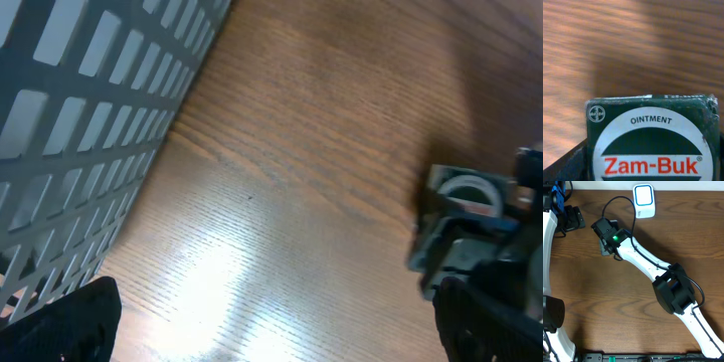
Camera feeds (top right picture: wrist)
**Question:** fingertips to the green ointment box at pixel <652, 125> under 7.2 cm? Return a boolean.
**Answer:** True

